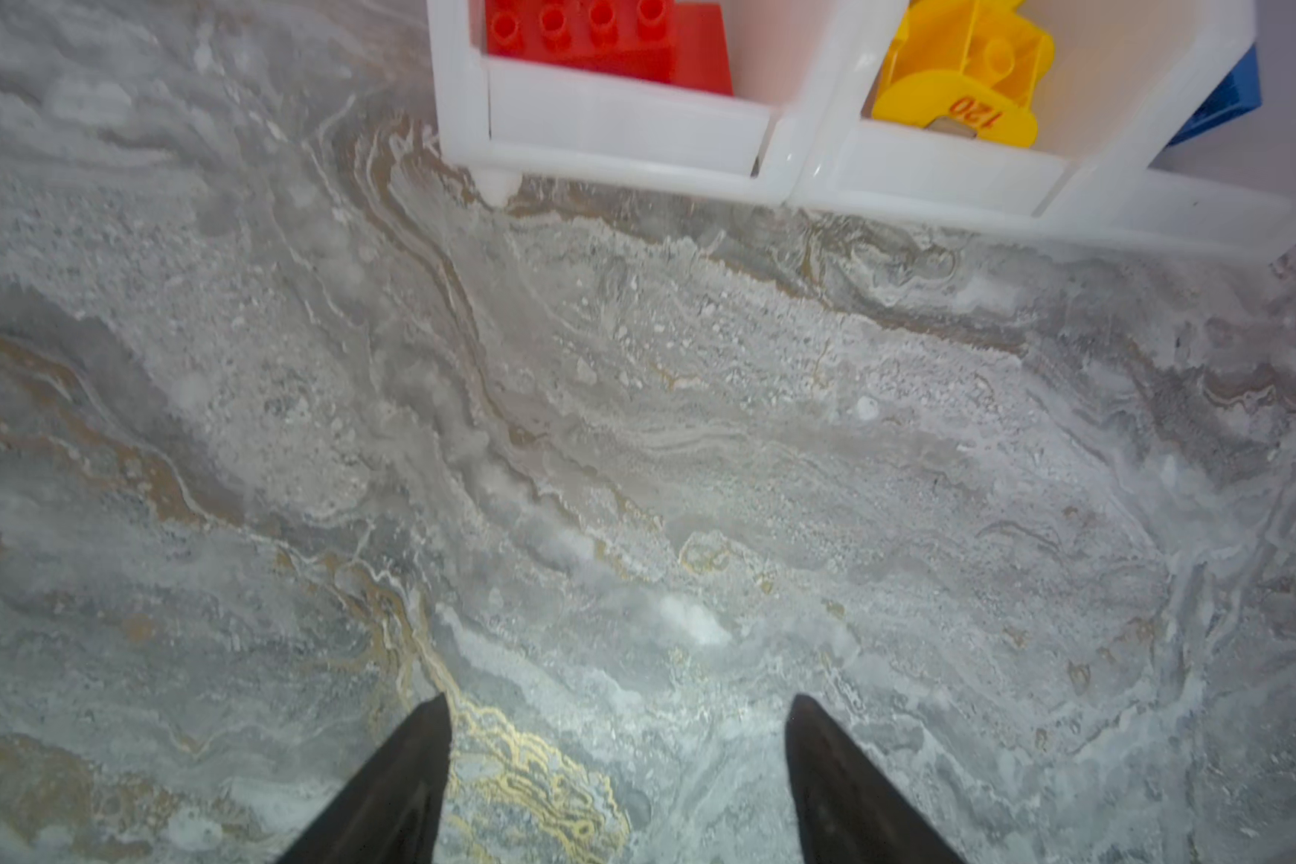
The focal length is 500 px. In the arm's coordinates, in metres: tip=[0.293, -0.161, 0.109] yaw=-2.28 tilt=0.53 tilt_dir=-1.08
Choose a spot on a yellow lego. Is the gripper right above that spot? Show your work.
Yellow lego: pixel (969, 57)
Where the gripper would land: (559, 587)
Error right in the picture ≈ 0.145 m
Error up in the picture ≈ 0.184 m
Picture right, in the arm's axes = (cos(yaw), sin(yaw)) = (cos(-2.28), sin(-2.28)) = (-0.651, -0.759)
Picture up, in the arm's axes = (-sin(yaw), cos(yaw)) = (0.759, -0.651)
Move = error right * picture right + error up * picture up = 0.145 * (-0.651, -0.759) + 0.184 * (0.759, -0.651) = (0.045, -0.230) m
Target = tip + move = (0.293, -0.161) + (0.045, -0.230) = (0.338, -0.391) m
Length of the move = sqrt(0.045^2 + (-0.230)^2) = 0.234 m
Lined up (within 0.02 m)? 0.234 >= 0.02, so no
